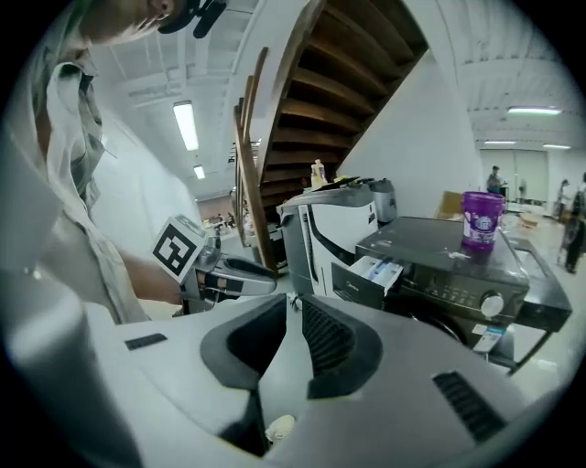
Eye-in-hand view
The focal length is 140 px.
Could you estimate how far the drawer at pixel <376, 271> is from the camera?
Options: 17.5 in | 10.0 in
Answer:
17.5 in
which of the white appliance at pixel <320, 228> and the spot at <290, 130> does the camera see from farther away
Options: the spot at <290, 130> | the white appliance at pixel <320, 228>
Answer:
the spot at <290, 130>
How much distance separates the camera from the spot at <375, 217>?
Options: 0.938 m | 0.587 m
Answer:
0.938 m
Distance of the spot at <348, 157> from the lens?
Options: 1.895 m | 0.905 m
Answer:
1.895 m
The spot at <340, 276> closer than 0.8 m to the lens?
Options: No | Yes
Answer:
Yes
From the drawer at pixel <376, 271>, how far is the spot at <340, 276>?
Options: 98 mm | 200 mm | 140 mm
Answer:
140 mm
